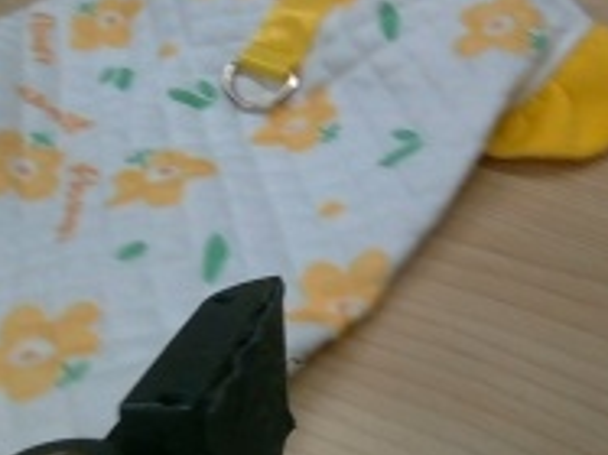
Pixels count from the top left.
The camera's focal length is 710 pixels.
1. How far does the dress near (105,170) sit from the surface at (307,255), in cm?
6.9 centimeters.
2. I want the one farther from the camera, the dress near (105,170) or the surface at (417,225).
The dress near (105,170).
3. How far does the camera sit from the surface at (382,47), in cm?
23.1 centimeters.
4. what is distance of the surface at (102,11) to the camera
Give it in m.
0.280 meters.
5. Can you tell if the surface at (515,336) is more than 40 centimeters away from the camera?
Nope.
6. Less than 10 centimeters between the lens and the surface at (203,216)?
Nope.
